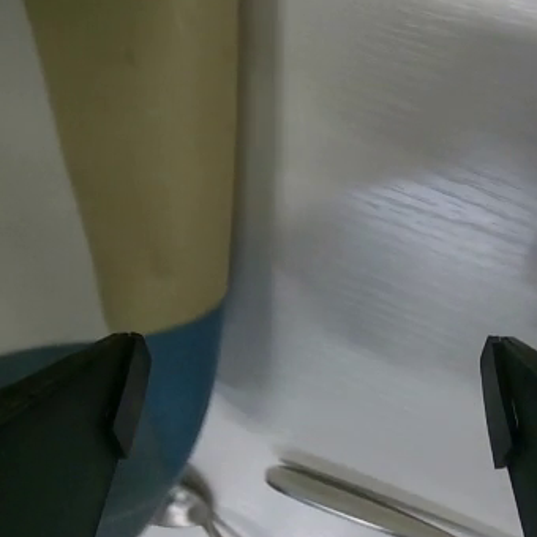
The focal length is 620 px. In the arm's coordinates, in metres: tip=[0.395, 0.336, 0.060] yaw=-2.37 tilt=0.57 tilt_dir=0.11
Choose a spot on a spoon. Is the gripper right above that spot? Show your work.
Spoon: pixel (187, 509)
Where the gripper would land: (370, 282)
Error right in the picture ≈ -0.089 m
Error up in the picture ≈ -0.148 m
Picture right, in the arm's axes = (cos(yaw), sin(yaw)) = (cos(-2.37), sin(-2.37)) = (-0.717, -0.697)
Picture up, in the arm's axes = (-sin(yaw), cos(yaw)) = (0.697, -0.717)
Move = error right * picture right + error up * picture up = -0.089 * (-0.717, -0.697) + (-0.148) * (0.697, -0.717) = (-0.039, 0.168) m
New position = tip + move = (0.395, 0.336) + (-0.039, 0.168) = (0.356, 0.504) m
Distance to move = sqrt((-0.039)^2 + 0.168^2) = 0.172 m
Lined up (within 0.02 m)? 0.172 >= 0.02, so no
